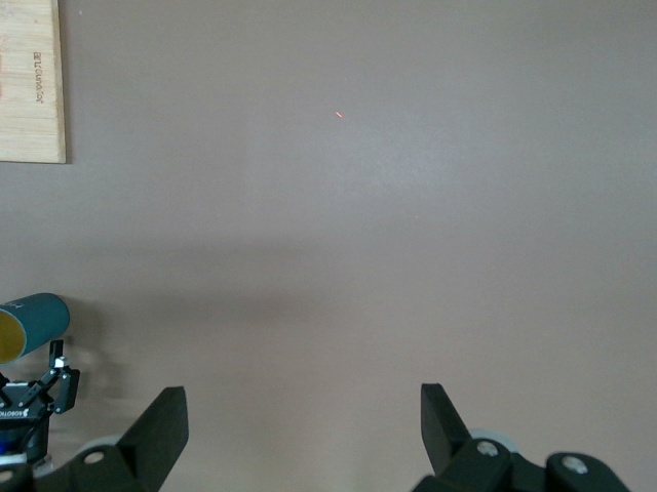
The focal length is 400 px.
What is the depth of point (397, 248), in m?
0.62
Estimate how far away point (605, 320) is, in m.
0.64
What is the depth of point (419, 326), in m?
0.64
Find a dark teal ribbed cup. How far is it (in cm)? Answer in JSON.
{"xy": [33, 320], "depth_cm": 54.9}
